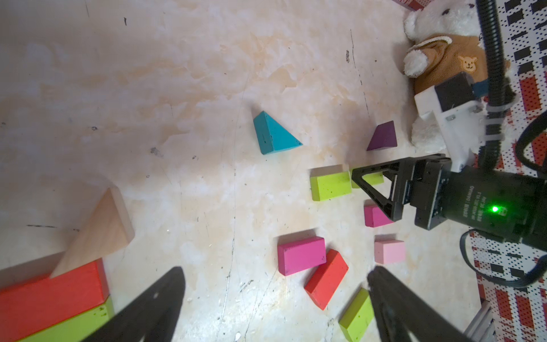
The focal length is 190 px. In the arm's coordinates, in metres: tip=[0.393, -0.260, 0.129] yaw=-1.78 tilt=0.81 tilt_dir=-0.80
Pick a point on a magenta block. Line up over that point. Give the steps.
Magenta block: at (375, 218)
Spot straight below the gripper: (219, 241)
Error right in the image ≈ 0.228 m
Error up in the image ≈ 0.015 m
Image right, in the arm's axes = (cos(yaw), sin(yaw)) = (cos(-1.78), sin(-1.78)) = (-0.208, -0.978)
Image up, in the arm's axes = (-sin(yaw), cos(yaw)) = (0.978, -0.208)
Move = error right * image right + error up * image up = 0.228 * (-0.208, -0.978) + 0.015 * (0.978, -0.208) = (-0.033, -0.226) m
Target = tip + move = (0.393, -0.260) + (-0.033, -0.226) = (0.360, -0.486) m
Distance to move = sqrt((-0.033)^2 + (-0.226)^2) = 0.228 m
Lined up before the move (within 0.02 m)? 0.228 >= 0.02, so no
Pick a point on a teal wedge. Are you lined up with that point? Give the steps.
Teal wedge: at (273, 136)
Spot straight below the gripper: (219, 241)
Error right in the image ≈ 0.042 m
Error up in the image ≈ 0.100 m
Image right, in the arm's axes = (cos(yaw), sin(yaw)) = (cos(-1.78), sin(-1.78)) = (-0.208, -0.978)
Image up, in the arm's axes = (-sin(yaw), cos(yaw)) = (0.978, -0.208)
Move = error right * image right + error up * image up = 0.042 * (-0.208, -0.978) + 0.100 * (0.978, -0.208) = (0.089, -0.062) m
Target = tip + move = (0.393, -0.260) + (0.089, -0.062) = (0.482, -0.322) m
Distance to move = sqrt(0.089^2 + (-0.062)^2) = 0.108 m
Lined up (within 0.02 m)? 0.108 >= 0.02, so no
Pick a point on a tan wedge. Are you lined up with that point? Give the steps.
Tan wedge: at (100, 230)
Spot straight below the gripper: (219, 241)
Error right in the image ≈ -0.088 m
Error up in the image ≈ 0.018 m
Image right, in the arm's axes = (cos(yaw), sin(yaw)) = (cos(-1.78), sin(-1.78)) = (-0.208, -0.978)
Image up, in the arm's axes = (-sin(yaw), cos(yaw)) = (0.978, -0.208)
Move = error right * image right + error up * image up = -0.088 * (-0.208, -0.978) + 0.018 * (0.978, -0.208) = (0.036, 0.082) m
Target = tip + move = (0.393, -0.260) + (0.036, 0.082) = (0.429, -0.178) m
Distance to move = sqrt(0.036^2 + 0.082^2) = 0.090 m
Lined up (within 0.02 m)? 0.090 >= 0.02, so no
